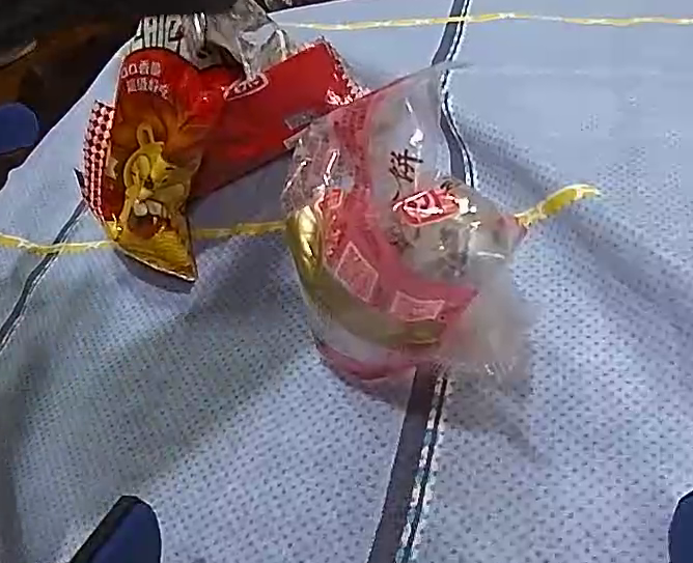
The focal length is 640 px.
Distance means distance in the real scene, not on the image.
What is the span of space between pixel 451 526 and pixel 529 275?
66mm

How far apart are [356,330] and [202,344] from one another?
0.218ft

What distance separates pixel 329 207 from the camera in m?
0.128

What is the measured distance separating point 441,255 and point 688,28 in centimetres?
20.2

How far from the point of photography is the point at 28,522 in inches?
6.06

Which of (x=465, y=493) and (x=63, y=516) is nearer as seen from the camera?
(x=465, y=493)

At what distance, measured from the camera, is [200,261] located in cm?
20.6

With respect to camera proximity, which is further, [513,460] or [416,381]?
[416,381]

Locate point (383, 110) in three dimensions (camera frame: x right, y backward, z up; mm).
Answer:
(7, -129, 35)

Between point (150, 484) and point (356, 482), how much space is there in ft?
0.180

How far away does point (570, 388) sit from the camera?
0.132 meters

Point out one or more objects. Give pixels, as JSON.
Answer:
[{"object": "clear wrapper", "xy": [406, 260]}]

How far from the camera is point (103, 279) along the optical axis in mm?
217

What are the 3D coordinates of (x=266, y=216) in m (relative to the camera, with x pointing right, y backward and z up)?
(-0.027, -0.211, 0.022)

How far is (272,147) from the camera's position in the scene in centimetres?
21.2

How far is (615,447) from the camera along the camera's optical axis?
0.119 meters

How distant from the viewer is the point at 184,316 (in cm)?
19.0

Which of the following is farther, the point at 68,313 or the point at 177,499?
the point at 68,313
